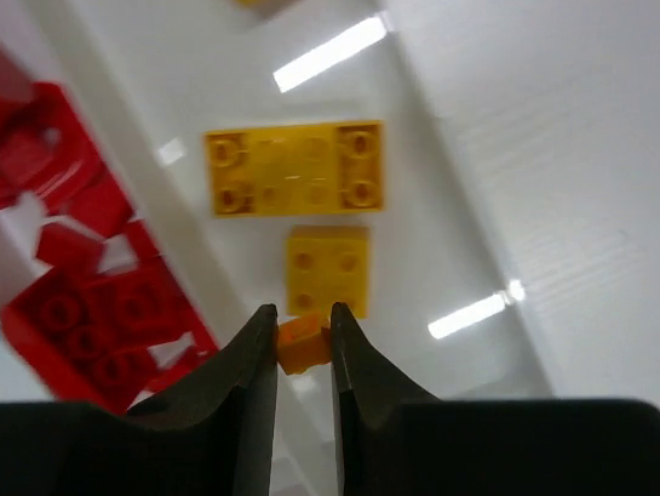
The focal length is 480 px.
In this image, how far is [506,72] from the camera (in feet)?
0.566

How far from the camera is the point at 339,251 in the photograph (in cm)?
17.2

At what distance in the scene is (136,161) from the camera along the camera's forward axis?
0.604ft

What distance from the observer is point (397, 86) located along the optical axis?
0.575ft

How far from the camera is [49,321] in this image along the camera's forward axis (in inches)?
7.06

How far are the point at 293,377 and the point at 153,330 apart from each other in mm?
66

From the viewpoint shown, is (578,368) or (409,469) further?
(578,368)

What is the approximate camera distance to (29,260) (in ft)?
0.680

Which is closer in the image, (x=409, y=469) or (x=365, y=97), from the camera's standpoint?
(x=409, y=469)

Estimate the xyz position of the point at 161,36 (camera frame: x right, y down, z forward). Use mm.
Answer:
(-63, -79, 178)

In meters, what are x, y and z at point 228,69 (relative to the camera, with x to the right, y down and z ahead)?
(-0.038, -0.067, 0.179)

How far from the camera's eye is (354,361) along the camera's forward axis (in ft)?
0.315

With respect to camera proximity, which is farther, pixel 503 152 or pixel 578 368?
pixel 578 368

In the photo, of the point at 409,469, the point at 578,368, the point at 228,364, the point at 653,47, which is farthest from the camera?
the point at 578,368

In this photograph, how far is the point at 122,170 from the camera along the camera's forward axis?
0.179 m

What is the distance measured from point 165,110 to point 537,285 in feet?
0.535

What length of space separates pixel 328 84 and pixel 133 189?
0.083 m

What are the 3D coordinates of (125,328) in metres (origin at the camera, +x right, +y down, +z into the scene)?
(-0.083, 0.032, 0.191)

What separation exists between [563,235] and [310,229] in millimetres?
99

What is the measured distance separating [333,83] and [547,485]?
16.6 centimetres

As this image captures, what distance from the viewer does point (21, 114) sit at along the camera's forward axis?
0.563ft

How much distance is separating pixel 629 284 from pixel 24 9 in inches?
10.17

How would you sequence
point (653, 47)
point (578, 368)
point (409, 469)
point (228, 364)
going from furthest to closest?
point (578, 368) → point (653, 47) → point (228, 364) → point (409, 469)
